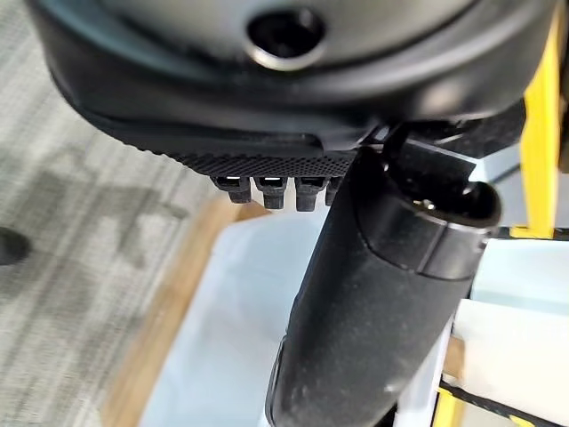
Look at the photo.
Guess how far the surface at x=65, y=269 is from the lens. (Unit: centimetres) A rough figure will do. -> 48 cm.
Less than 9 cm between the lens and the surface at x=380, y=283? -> Yes.
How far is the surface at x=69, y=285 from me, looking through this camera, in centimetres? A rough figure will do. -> 49 cm.
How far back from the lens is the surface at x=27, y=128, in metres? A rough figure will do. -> 0.44 m.
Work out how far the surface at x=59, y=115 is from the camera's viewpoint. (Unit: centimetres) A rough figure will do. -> 46 cm.
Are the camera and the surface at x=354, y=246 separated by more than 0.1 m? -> No.
